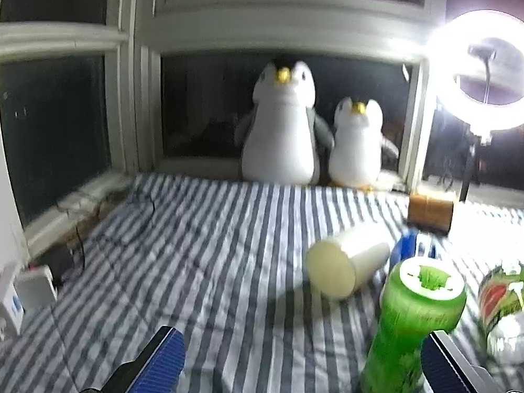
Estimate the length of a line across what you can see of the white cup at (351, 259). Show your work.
True size ≈ 6.6 cm
Opposite edges: (338, 233), (364, 285)
Size in pixels = √((364 - 338)² + (285 - 233)²) = 58 px
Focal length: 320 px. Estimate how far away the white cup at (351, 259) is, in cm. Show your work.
Depth = focal length · true size / size in pixels = 320 · 6.6 / 58 = 36.4 cm
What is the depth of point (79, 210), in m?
0.531
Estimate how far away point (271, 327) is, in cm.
33.0
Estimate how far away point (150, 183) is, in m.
0.625
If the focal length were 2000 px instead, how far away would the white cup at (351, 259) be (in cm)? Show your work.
Depth = focal length · true size / size in pixels = 2000 · 6.6 / 58 = 227.6 cm
